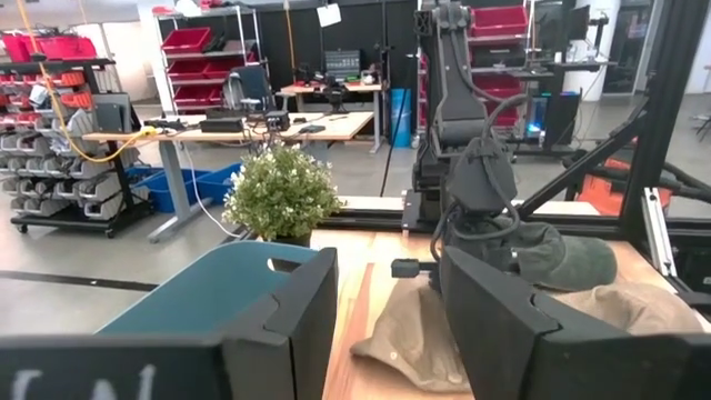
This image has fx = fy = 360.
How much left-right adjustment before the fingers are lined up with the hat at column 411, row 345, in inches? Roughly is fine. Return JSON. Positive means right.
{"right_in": 2}
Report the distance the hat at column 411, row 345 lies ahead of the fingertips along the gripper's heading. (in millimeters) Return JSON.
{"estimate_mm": 276}
